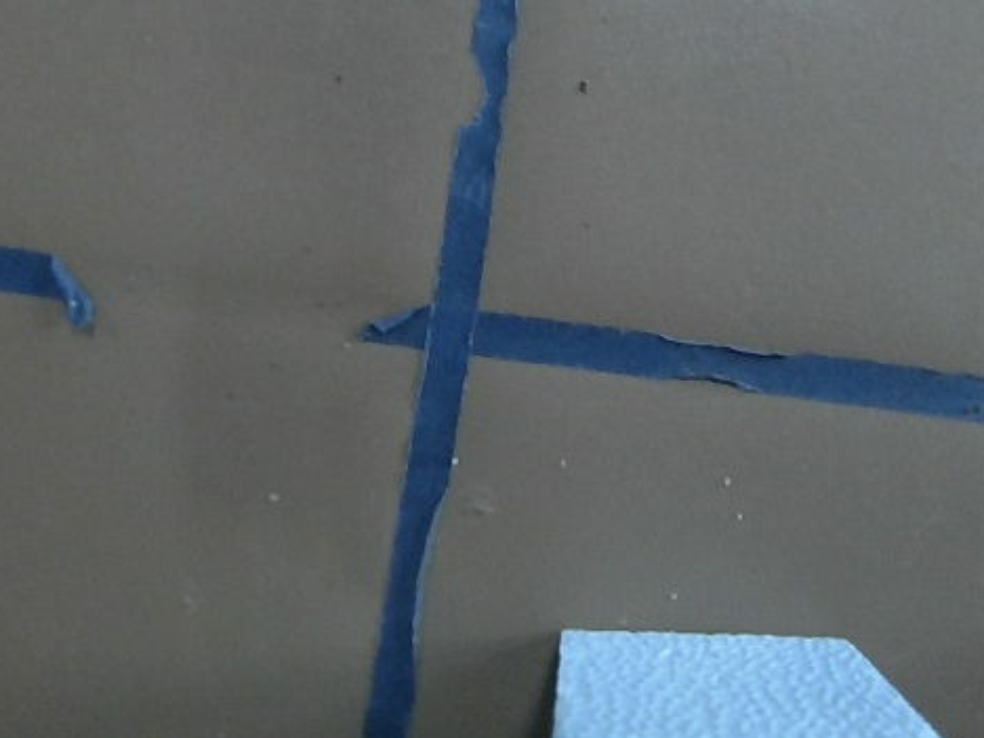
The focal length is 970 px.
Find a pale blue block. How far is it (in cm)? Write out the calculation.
Position in the image: (646, 699)
Endpoints: (558, 699), (903, 699)
Span in the image = 903 - 558 = 345 px
Real span ~ 6.0 cm
Distance from the camera = focal length * real span / span in the image = 970 * 6.0 / 345 = 16.9 cm
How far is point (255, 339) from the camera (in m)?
0.212
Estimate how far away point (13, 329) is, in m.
0.213
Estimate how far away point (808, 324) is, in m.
0.210
